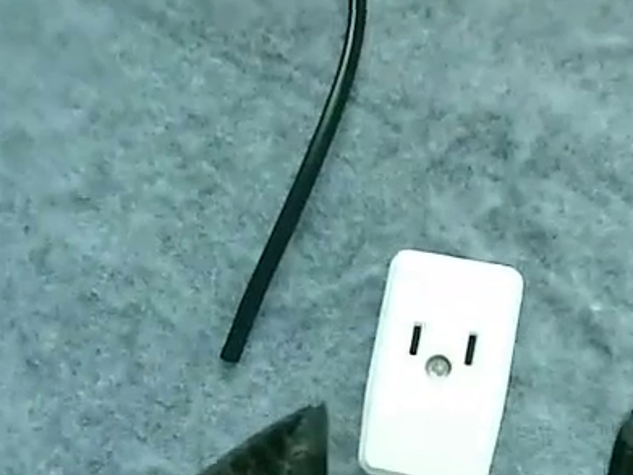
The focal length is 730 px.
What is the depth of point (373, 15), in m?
0.191
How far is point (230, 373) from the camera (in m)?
0.184
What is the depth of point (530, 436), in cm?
17.5
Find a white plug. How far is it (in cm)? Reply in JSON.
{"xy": [449, 312], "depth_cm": 16.0}
